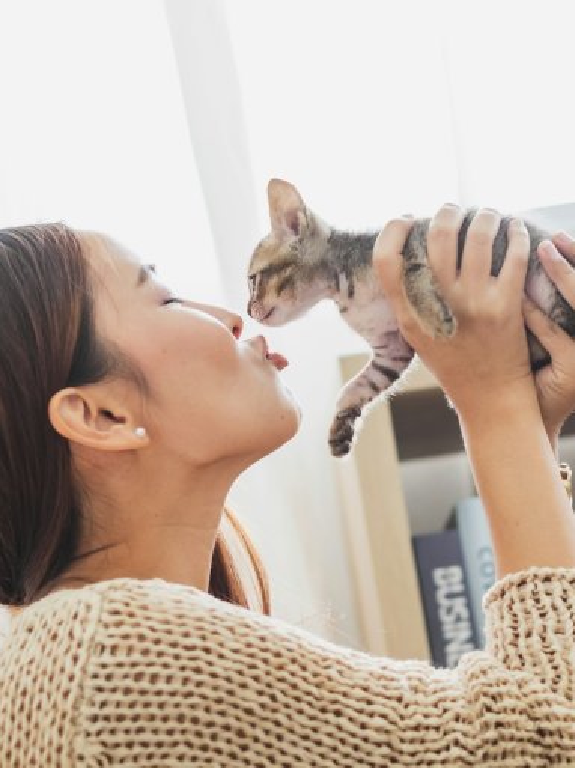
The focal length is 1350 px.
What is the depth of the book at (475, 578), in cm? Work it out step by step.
Endpoints: (459, 501), (485, 641)
Physical size ≈ 15.0 cm
Apparent size = √((485 − 459)² + (641 − 501)²) = 142 px
Distance from the camera = focal length × physical size ÷ apparent size = 1350 × 15.0 ÷ 142 = 142.6 cm
